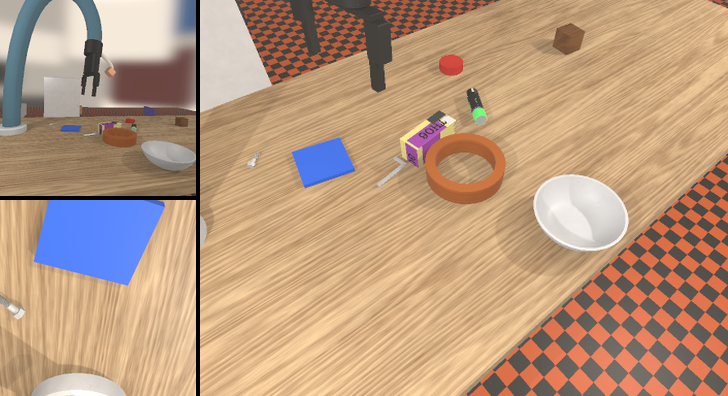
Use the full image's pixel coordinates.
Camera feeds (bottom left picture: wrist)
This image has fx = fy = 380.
> Which one is less deep in the scene, the tile seen at (95, 228) or the bolt seen at (10, 307)?
the tile
> What's the distance from my viewpoint to pixel (2, 366)?
roughly 334 mm
> Which of pixel (87, 251) or pixel (101, 356) is the shorter distance from the camera?
pixel (87, 251)
> Where along the depth axis is pixel (31, 377), counting from the camera?
roughly 344 mm
> Are the camera and pixel (131, 340) separated by more than 200 mm?
yes
> Estimate the real-world distance between the tile seen at (95, 228) and pixel (131, 340).
roughly 113 mm
> Roughly how far is pixel (2, 366) from the bolt seen at (10, 307) in the actual scene?
roughly 79 mm
